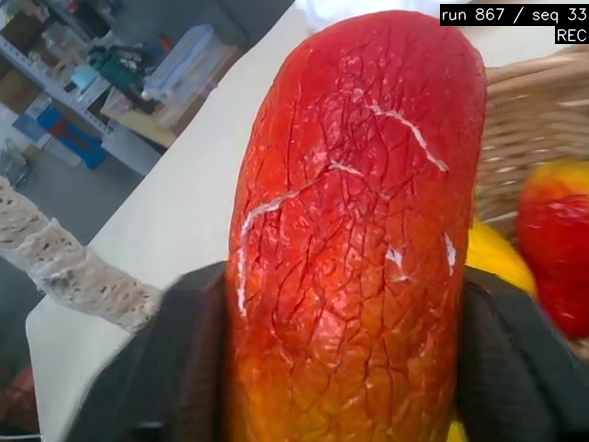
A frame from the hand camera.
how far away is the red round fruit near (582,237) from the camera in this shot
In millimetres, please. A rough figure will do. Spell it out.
One hundred eighty millimetres.
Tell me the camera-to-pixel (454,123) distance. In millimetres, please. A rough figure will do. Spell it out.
Eighty-one millimetres.
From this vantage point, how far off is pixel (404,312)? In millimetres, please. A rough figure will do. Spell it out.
Sixty-nine millimetres.
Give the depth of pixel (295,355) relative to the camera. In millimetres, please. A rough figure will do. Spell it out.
Sixty-eight millimetres.
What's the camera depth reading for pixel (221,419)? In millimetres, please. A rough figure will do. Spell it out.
Seventy-two millimetres.
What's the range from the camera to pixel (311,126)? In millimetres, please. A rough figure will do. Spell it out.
Seventy-nine millimetres.
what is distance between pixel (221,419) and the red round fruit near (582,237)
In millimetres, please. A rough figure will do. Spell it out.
One hundred sixty-six millimetres.
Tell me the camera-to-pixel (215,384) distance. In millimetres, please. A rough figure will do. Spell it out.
Seventy-one millimetres.
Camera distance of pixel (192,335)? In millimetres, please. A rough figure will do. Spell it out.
Sixty-seven millimetres.
